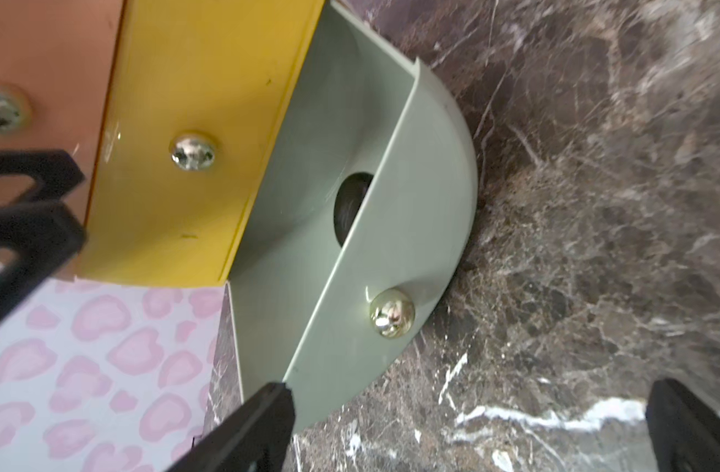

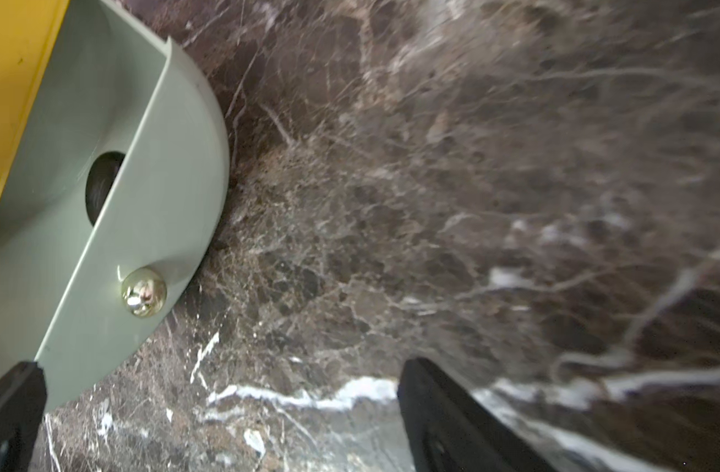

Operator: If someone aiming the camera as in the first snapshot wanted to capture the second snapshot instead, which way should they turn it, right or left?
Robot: Right
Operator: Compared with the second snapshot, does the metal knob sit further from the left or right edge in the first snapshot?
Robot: Left
